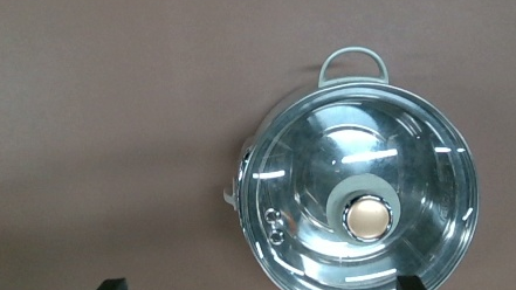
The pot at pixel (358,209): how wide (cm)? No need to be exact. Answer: 25 cm.
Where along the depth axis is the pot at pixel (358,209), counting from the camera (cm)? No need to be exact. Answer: 41 cm.
